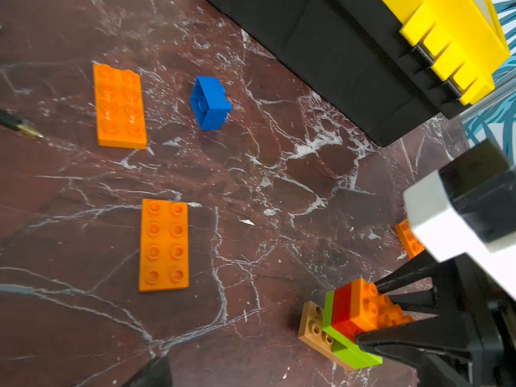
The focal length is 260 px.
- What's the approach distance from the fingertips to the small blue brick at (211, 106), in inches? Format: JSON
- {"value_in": 6.7}
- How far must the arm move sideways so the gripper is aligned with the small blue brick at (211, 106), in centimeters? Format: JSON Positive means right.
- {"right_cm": -6.8}
